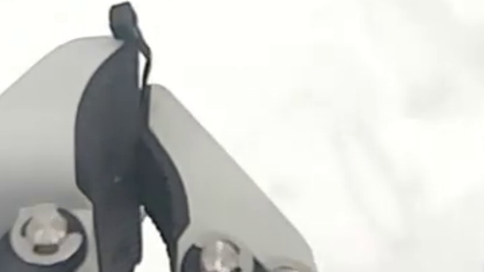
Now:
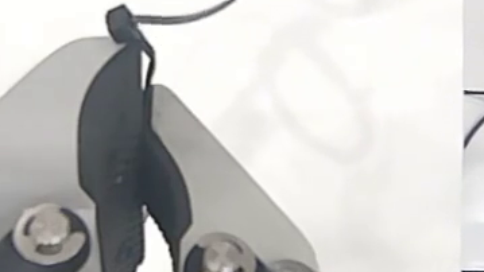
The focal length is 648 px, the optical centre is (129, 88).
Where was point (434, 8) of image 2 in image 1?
[481, 127]
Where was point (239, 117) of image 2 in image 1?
[293, 175]
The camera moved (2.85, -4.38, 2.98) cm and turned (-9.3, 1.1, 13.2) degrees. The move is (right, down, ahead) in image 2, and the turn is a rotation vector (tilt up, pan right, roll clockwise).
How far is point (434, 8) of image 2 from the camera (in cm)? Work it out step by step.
In image 1: (481, 127)
Lens distortion: small
Without the rotation = (481, 127) rotated by (9.3, -1.1, -13.2) degrees = (457, -58)
Disparity in y = -58 − 8 = -66 px
Pixels from centre = -58 − 88 = -146 px
Depth = (focal length × move down − pixels from centre × move ahead) ÷ disparity = (648 × (-4.38) − (-146) × 2.98) ÷ (-66) = (-2838.24 − (-435.08)) ÷ (-66) = -2403.16 ÷ (-66) = 36.4 cm
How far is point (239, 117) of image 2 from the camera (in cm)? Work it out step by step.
In image 1: (293, 175)
Lens distortion: small
Without the rotation = (293, 175) rotated by (9.3, -1.1, -13.2) degrees = (283, 32)
Disparity in y = 32 − 117 = -85 px
Pixels from centre = 32 − 88 = -56 px
Depth = (focal length × move down − pixels from centre × move ahead) ÷ disparity = (648 × (-4.38) − (-56) × 2.98) ÷ (-85) = (-2838.24 − (-166.88)) ÷ (-85) = -2671.36 ÷ (-85) = 31.4 cm
